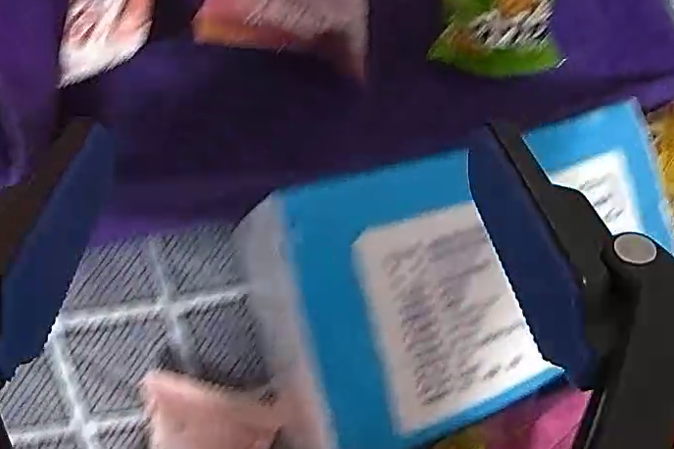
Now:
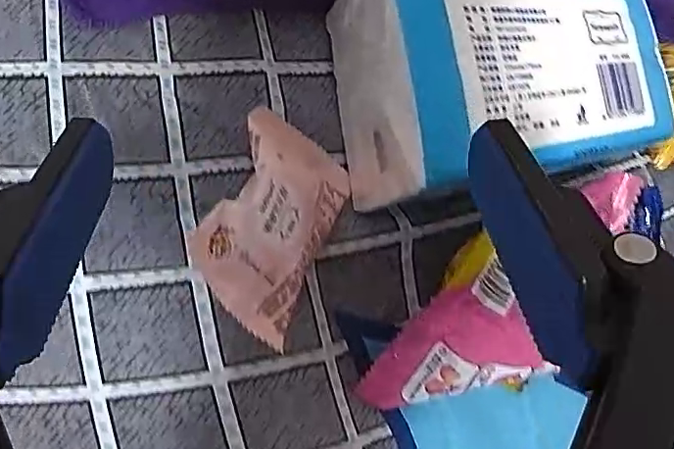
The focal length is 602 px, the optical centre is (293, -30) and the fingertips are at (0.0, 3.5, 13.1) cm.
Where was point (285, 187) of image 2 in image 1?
out of view
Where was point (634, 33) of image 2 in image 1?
[631, 193]
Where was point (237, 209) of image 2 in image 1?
out of view
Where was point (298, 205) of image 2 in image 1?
out of view
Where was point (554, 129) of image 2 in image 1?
[512, 371]
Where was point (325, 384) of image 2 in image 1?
out of view
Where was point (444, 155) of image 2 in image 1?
[360, 443]
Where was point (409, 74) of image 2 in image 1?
[310, 364]
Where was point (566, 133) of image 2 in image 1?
[527, 370]
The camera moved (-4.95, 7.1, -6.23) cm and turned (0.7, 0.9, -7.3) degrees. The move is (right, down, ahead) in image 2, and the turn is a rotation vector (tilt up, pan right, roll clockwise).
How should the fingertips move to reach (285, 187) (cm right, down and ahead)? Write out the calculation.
Same point in image 1: out of view, so can't triangulate
Depth ≈ 19.3 cm
Right of the camera ≈ -0.3 cm
Down from the camera ≈ 7.3 cm
Offset = (right, down, depth) − fingertips = (-0.3, 7.3, 19.3) − (0.0, 3.5, 13.1) = (-0.3, 3.8, 6.2) cm
Between the fingers? no
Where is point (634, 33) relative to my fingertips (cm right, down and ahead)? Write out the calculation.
Same point in image 1: (631, 193)
Lens distortion: too large to triangulate
Depth ≈ 24.9 cm
Right of the camera ≈ 16.0 cm
Down from the camera ≈ 3.0 cm
Offset = (right, down, depth) − fingertips = (16.0, 3.0, 24.9) − (0.0, 3.5, 13.1) = (16.0, -0.5, 11.8) cm
Between the fingers? no
